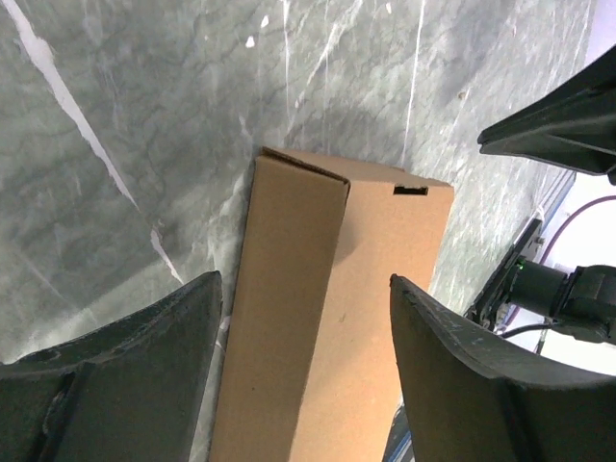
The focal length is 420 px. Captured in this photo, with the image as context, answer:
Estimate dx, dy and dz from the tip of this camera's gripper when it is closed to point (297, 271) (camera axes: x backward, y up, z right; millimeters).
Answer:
(-16, 2, -3)

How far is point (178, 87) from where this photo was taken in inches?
5.71

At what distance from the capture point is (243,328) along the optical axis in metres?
0.190

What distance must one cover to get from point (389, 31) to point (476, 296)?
36.0 centimetres

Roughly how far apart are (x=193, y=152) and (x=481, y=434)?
0.132 meters

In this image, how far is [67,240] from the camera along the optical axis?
13.4 cm

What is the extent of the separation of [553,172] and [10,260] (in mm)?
649

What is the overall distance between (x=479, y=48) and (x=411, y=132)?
0.327ft

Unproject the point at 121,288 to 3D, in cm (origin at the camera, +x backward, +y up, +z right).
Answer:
(-15.2, -2.1, -6.8)

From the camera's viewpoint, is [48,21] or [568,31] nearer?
[48,21]

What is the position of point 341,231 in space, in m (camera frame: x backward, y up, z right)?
(-0.151, 0.000, 0.012)

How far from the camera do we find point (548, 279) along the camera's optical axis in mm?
507

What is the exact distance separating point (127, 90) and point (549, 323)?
0.546m

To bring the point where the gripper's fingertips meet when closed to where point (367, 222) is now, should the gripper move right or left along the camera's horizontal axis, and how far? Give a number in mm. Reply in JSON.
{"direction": "right", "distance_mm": 24}

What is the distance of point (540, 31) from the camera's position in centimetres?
38.1

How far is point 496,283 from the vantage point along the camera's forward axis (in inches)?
20.02

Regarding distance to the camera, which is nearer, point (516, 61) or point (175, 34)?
point (175, 34)

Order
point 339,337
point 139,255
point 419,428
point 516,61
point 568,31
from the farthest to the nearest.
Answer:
point 568,31
point 516,61
point 339,337
point 139,255
point 419,428

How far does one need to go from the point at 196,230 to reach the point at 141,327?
0.256 ft

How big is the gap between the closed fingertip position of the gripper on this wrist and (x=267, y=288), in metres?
0.033

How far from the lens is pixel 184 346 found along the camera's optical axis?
11.0 centimetres

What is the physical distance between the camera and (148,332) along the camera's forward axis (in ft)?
0.300

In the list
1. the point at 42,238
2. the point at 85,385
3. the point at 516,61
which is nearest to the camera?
the point at 85,385

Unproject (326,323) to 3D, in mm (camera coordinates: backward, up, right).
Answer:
(-164, -37, 7)

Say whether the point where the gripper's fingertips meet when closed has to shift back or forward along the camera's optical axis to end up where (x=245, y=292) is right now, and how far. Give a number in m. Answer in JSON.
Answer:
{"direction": "forward", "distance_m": 0.038}

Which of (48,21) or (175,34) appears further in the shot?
(175,34)

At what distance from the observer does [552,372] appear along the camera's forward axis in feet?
0.209
